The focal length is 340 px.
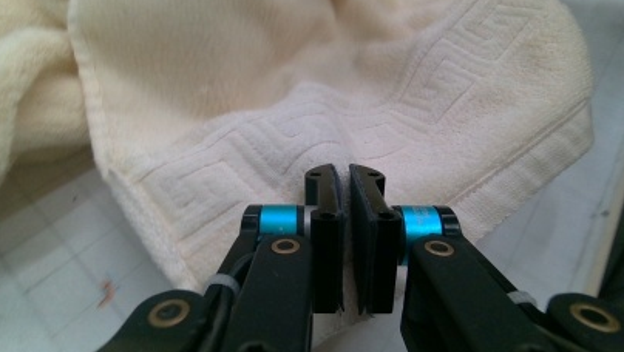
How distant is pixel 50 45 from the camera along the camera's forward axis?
14.7 cm

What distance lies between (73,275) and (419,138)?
0.15 meters

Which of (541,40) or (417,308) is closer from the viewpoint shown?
(417,308)

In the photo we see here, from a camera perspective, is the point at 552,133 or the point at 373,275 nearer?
the point at 373,275

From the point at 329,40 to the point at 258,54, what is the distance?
41mm

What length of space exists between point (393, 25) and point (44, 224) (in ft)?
0.64

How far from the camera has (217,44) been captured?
15.6 cm

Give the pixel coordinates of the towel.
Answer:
(291, 85)

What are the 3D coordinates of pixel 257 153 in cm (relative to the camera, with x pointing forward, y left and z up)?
(11.8, 1.9, 0.8)

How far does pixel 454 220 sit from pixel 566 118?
0.241 feet

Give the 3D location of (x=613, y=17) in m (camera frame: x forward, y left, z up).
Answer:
(0.277, -0.247, 0.130)

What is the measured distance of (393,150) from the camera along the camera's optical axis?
14.0 centimetres

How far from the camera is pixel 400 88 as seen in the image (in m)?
0.17

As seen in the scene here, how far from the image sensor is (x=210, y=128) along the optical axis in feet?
0.42

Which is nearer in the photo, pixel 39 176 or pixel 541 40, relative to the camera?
pixel 541 40

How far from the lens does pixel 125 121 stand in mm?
130

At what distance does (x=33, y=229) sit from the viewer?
0.15 m

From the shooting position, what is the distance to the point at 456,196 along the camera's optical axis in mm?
111
